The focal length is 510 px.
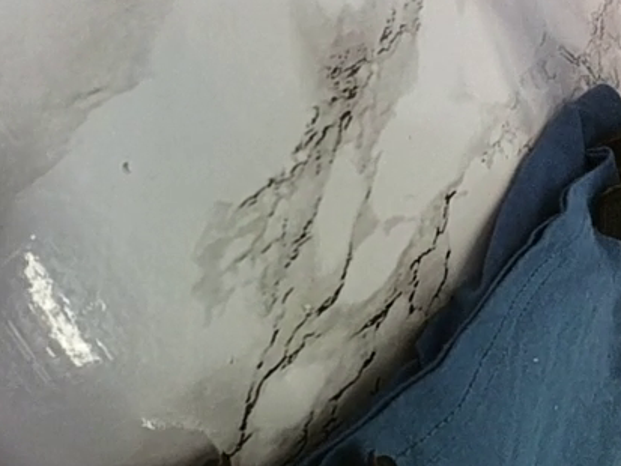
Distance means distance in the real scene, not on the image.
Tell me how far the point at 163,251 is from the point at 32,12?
5.0cm

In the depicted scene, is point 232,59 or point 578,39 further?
point 578,39

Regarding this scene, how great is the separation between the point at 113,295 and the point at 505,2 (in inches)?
6.38

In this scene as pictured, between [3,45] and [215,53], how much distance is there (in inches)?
1.63

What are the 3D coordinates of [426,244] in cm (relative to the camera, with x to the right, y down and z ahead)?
(3.1, 0.3, 13.3)

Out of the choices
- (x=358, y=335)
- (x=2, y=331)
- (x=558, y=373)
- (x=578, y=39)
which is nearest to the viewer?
(x=2, y=331)

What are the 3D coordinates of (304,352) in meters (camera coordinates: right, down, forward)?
(-0.001, 0.026, 0.110)

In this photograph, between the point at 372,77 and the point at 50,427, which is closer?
the point at 50,427

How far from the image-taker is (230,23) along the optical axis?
0.320 feet

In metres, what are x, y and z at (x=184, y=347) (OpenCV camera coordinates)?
(-0.024, 0.022, 0.093)

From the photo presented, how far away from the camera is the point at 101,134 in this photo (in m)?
0.08

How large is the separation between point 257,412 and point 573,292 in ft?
0.37

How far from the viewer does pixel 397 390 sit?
11.1 cm

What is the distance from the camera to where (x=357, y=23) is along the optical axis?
0.12m

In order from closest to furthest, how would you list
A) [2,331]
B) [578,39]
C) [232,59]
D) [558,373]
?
[2,331] < [232,59] < [558,373] < [578,39]

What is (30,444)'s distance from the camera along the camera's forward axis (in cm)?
7.5

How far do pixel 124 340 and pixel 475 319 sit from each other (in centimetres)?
8.3

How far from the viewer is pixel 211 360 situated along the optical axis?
96 mm

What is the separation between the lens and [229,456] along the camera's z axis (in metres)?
0.10

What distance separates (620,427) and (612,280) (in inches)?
2.44

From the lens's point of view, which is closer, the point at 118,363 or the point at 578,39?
the point at 118,363

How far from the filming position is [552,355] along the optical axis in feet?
0.49

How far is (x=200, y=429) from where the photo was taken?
0.310ft
